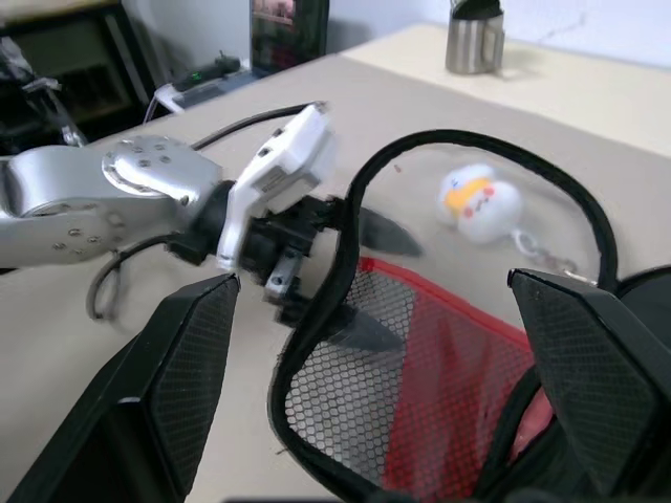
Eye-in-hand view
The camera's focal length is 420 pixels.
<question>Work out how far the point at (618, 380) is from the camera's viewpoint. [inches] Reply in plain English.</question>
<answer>The point at (618, 380) lies at roughly 2.6 in from the camera.</answer>
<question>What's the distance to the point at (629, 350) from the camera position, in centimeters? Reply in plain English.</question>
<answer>Seen from the camera, the point at (629, 350) lies at a depth of 6.4 cm.</answer>
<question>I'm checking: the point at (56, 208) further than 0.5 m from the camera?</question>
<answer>No</answer>
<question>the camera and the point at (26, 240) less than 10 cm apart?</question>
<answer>No</answer>
